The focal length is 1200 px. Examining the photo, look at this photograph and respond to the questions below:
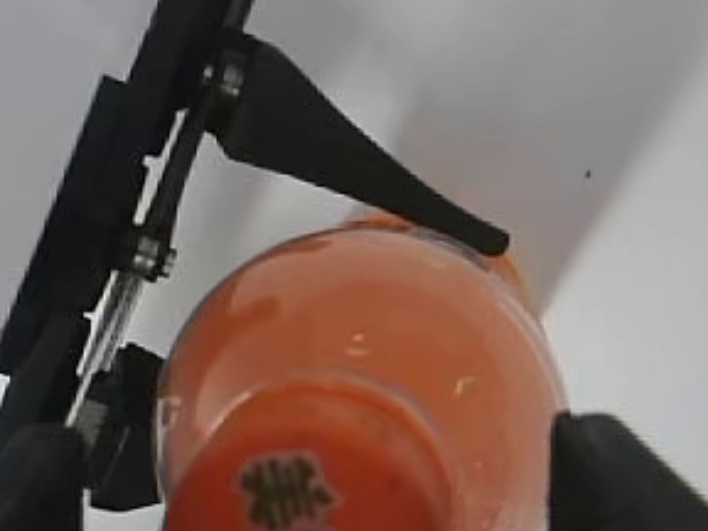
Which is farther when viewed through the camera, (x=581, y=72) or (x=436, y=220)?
(x=581, y=72)

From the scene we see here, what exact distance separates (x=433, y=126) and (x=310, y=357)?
0.199 m

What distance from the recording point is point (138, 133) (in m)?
0.242

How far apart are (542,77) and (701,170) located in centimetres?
5.1

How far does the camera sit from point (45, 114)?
0.574 ft

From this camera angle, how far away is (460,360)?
0.161 m

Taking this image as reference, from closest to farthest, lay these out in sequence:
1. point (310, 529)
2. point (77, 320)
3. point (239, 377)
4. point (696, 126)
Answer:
point (310, 529) < point (239, 377) < point (77, 320) < point (696, 126)

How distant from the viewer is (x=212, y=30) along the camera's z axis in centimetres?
25.4

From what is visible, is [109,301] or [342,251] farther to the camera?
[109,301]

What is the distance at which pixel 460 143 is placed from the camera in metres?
0.347

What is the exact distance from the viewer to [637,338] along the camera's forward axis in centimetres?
34.5

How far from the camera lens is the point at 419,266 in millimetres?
177

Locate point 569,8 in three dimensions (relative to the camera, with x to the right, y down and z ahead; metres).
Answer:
(0.060, -0.072, 0.339)

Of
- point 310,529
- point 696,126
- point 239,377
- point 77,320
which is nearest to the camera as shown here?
point 310,529

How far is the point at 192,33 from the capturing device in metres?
0.251

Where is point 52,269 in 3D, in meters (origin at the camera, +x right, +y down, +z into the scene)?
(-0.059, 0.001, 0.234)

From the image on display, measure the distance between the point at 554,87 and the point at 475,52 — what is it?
24mm

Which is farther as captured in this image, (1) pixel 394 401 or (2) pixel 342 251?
(2) pixel 342 251

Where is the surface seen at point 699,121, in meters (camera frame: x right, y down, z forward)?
(0.096, -0.040, 0.337)

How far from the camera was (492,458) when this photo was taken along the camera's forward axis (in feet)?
0.504

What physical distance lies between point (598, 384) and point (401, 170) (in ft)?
0.384

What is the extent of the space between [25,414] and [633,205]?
17.8 centimetres

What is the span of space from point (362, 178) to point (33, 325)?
3.01 inches
